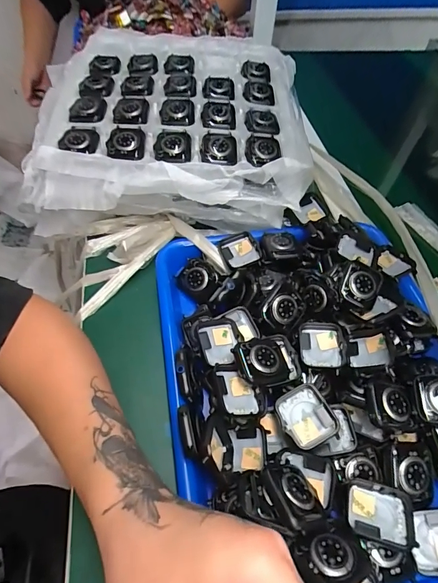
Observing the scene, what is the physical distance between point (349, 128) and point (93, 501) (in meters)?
1.009

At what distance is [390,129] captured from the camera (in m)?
0.933

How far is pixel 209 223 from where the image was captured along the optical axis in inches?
16.63

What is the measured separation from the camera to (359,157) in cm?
100.0

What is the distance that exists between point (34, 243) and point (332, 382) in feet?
4.482

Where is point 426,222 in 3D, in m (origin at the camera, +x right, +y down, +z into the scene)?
(0.254, -0.084, 0.453)

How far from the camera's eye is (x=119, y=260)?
1.317ft

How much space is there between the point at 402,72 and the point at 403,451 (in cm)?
87.9

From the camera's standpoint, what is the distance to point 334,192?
0.484 metres

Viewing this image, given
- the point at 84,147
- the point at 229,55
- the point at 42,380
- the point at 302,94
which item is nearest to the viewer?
the point at 42,380

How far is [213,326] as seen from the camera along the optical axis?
0.325 meters

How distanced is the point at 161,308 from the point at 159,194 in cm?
11.9

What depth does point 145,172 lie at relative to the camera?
0.369 m

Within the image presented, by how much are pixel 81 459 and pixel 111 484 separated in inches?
1.14

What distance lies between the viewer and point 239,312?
0.332 m

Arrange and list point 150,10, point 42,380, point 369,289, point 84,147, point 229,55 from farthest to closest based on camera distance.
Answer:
point 150,10
point 229,55
point 84,147
point 369,289
point 42,380

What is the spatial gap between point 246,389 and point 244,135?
270mm

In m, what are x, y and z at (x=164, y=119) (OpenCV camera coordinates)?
(-0.060, -0.190, 0.410)

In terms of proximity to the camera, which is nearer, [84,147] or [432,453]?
[432,453]

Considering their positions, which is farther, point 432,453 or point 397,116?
point 397,116

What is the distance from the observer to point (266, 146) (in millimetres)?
393

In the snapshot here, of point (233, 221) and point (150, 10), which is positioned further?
point (150, 10)

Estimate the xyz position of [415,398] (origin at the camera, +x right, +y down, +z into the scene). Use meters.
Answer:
(0.152, 0.083, 0.285)
